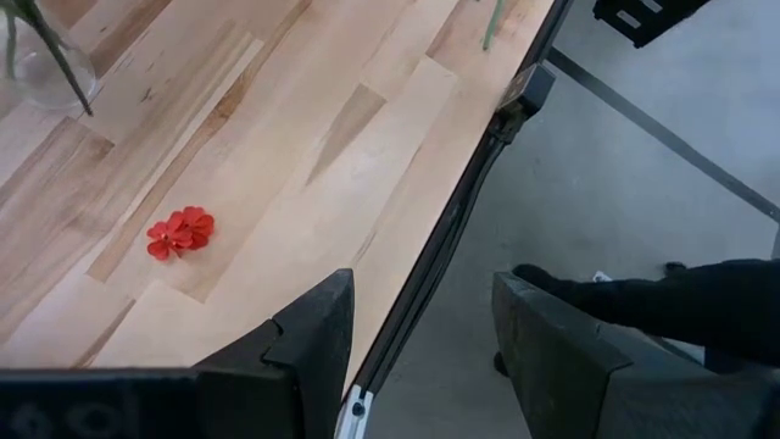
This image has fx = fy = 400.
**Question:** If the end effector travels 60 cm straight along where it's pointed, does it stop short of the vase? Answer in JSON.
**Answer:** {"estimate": false}

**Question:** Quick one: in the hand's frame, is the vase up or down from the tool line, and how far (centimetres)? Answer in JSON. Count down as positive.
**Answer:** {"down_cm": -6.1}

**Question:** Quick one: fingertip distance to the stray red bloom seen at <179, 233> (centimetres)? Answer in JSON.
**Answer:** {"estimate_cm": 27.6}

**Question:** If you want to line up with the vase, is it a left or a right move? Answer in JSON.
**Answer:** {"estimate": "left"}

